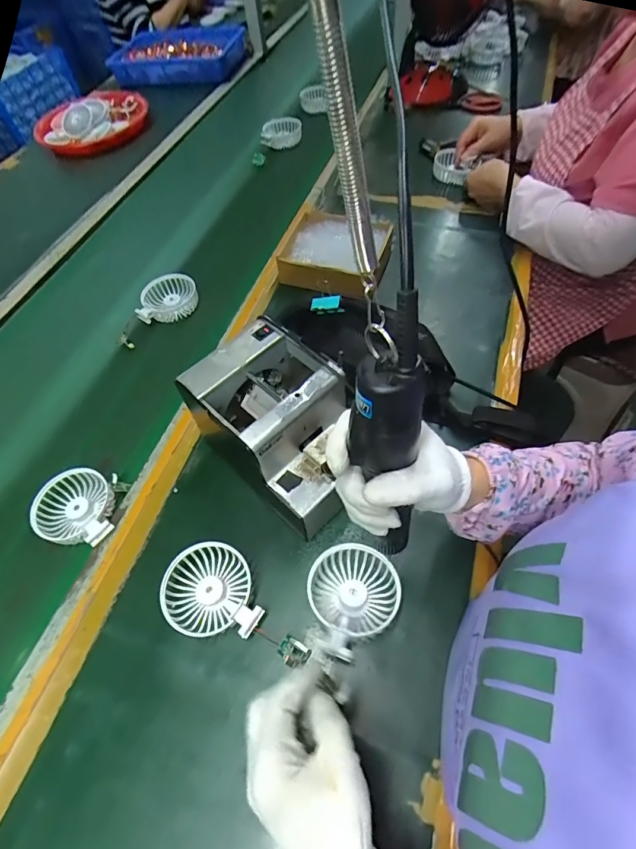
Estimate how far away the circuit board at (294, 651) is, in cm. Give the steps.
Edges: (279, 644), (306, 662)
Real span ≈ 3.2 cm
Apparent span = √((306 − 279)² + (662 − 644)²) = 32 px
Focal length ≈ 430 px
Depth = focal length × real span / apparent span = 430 × 3.2 / 32 = 43.0 cm
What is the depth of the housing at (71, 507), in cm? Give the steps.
Edges: (30, 507), (113, 507)
Real span ≈ 9.9 cm
Apparent span = 113 − 30 = 83 px
Depth = focal length × real span / apparent span = 430 × 9.9 / 83 = 51.3 cm
